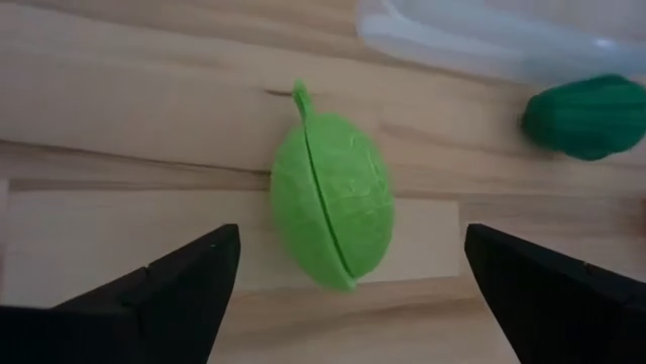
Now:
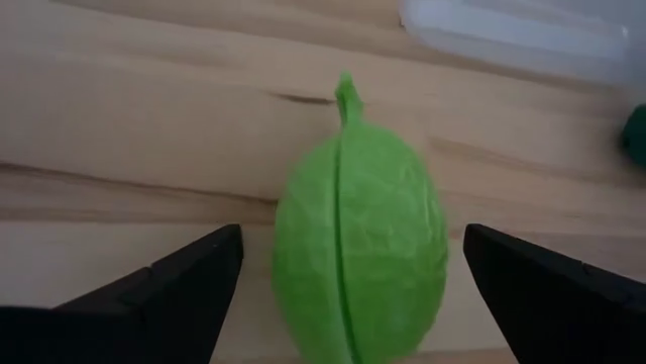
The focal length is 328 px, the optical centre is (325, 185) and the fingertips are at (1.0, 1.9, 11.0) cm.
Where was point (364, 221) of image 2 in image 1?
[334, 180]
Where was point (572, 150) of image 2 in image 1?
[485, 130]
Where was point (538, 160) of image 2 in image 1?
[460, 138]
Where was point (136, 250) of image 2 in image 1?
[160, 213]
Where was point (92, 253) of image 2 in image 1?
[124, 215]
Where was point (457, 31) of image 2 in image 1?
[401, 40]
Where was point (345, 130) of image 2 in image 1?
[306, 120]
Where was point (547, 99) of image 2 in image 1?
[468, 92]
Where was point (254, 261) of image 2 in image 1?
[253, 218]
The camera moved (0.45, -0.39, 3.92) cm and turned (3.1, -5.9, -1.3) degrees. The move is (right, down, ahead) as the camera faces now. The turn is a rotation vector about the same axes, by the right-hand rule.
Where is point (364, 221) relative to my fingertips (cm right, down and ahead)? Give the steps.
Match in image 1: (334, 180)
Lens distortion: small
Without the rotation = (334, 180) rotated by (-3.1, 5.9, 1.3) degrees = (368, 198)
Disparity in y = 198 - 221 = -23 px
Pixels from centre = 198 - 185 = 13 px
Depth = (focal length × move down - pixels from centre × move ahead) / disparity = (328 × (-0.39) - 13 × 3.92) / (-23) = (-127.92 - 50.96) / (-23) = -178.88 / (-23) = 7.8 cm
Right of the camera = (x - centre x) × depth / focal length = (364 - 325) × 7.8 / 328 = 0.9 cm
Down from the camera = (y - centre y) × depth / focal length = (221 - 185) × 7.8 / 328 = 0.9 cm
From the fingertips = (right, down, depth) - fingertips = (0.9, 0.9, 7.8) - (1.0, 1.9, 11.0) = (-0.1, -1.0, -3.2) cm
Between the fingers? no
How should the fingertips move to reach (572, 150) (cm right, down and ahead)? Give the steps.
Match in image 1: (485, 130)
Lens distortion: small
Without the rotation = (485, 130) rotated by (-3.1, 5.9, 1.3) degrees = (529, 150)
Disparity in x = 529 - 572 = -43 px
Pixels from centre = 529 - 325 = 204 px
Depth = (focal length × move right - pixels from centre × move ahead) / disparity = (328 × 0.45 - 204 × 3.92) / (-43) = (147.6 - 799.68) / (-43) = -652.08 / (-43) = 15.2 cm
Right of the camera ≈ 11.6 cm
Down from the camera ≈ -1.6 cm
From the fingertips = (right, down, depth) - fingertips = (11.6, -1.6, 15.2) - (1.0, 1.9, 11.0) = (10.6, -3.5, 4.2) cm
Between the fingers? no
